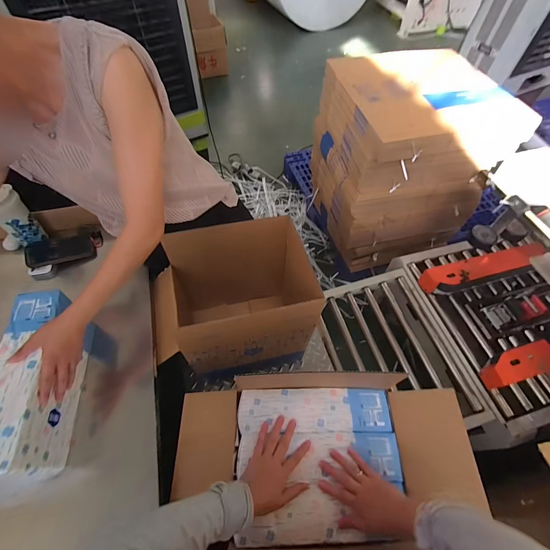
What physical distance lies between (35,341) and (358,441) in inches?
25.76

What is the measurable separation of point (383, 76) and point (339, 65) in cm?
18.4

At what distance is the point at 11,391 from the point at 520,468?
144.2 centimetres

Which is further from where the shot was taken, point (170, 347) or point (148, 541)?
point (170, 347)

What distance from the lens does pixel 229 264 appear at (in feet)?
3.11

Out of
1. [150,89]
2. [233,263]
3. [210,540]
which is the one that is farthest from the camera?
[233,263]

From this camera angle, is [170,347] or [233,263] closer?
[170,347]

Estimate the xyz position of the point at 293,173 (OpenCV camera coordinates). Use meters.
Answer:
(0.126, -0.686, 2.024)

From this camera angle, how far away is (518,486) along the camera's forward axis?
3.077 ft

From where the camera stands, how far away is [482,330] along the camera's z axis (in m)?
1.08

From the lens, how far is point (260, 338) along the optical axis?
74.7 centimetres

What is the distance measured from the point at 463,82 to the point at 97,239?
4.915 ft

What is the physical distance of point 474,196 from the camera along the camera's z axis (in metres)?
1.24

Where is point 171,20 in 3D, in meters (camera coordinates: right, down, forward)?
(-0.428, -1.049, 1.241)

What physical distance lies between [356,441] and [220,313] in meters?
0.62

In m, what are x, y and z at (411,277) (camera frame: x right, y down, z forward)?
(0.547, 0.010, 1.204)

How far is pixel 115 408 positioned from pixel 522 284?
1.47 m

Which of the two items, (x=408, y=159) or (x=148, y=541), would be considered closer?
(x=148, y=541)

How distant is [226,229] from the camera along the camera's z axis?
846mm

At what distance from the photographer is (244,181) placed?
84.14 inches

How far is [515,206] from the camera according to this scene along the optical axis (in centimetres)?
83.4

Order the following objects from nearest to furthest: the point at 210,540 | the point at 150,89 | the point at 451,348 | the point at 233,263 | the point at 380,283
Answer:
the point at 210,540, the point at 150,89, the point at 233,263, the point at 451,348, the point at 380,283

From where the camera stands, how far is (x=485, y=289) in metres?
1.20
